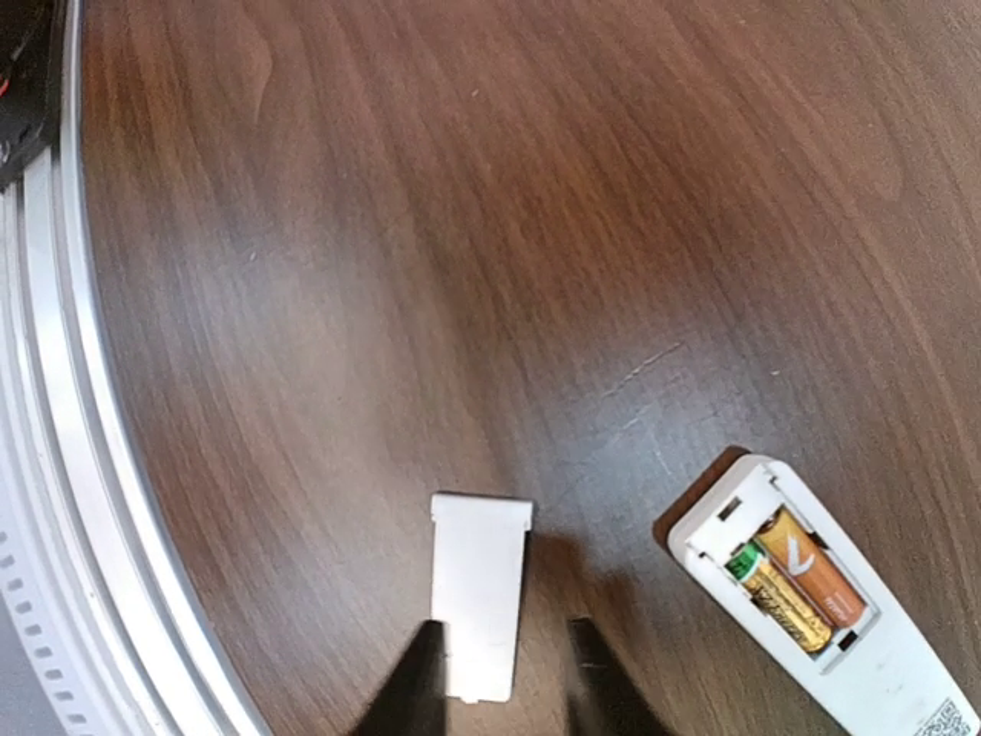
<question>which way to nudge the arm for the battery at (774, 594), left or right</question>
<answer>right</answer>
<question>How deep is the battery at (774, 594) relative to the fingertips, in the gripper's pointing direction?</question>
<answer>1.4 cm</answer>
